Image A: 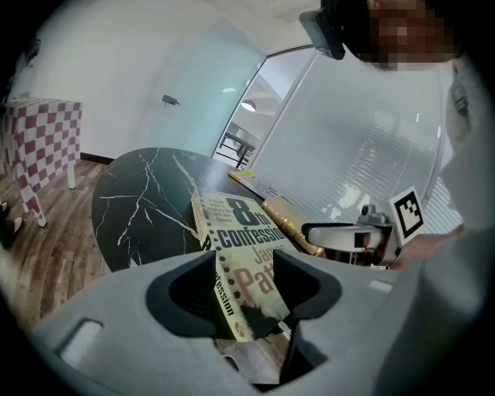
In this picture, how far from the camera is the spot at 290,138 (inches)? approx. 31.9 in
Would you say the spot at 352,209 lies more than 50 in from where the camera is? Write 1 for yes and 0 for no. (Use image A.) 0
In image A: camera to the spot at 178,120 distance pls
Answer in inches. approx. 45.3 in
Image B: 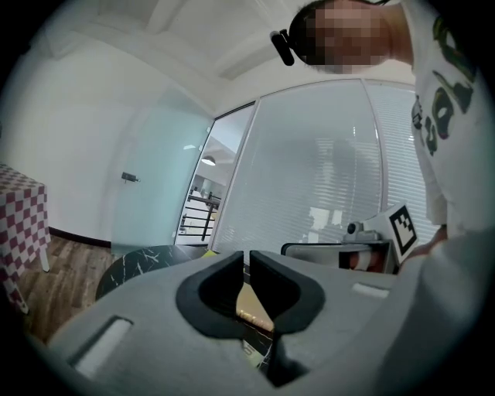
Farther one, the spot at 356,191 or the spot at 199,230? the spot at 199,230
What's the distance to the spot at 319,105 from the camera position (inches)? approx. 28.3 in
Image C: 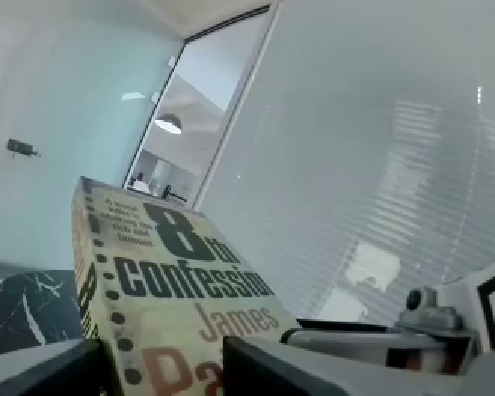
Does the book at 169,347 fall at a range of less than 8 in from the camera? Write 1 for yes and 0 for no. 1
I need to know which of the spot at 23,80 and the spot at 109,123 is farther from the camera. the spot at 109,123
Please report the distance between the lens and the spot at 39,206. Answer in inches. approx. 45.1 in
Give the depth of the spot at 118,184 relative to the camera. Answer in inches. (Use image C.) approx. 64.4 in
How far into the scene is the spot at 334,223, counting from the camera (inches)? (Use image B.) approx. 22.2 in
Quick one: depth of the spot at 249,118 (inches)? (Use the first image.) approx. 81.3 in
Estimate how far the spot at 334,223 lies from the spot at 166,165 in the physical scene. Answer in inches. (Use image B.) approx. 73.5 in
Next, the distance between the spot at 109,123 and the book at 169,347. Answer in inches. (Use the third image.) approx. 70.3 in
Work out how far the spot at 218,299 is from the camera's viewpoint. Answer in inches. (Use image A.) approx. 4.4 in
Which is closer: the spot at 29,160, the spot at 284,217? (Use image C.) the spot at 284,217
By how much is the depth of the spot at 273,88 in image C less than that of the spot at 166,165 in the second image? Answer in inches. 15.9 in
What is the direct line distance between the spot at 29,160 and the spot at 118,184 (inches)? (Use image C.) approx. 28.0 in
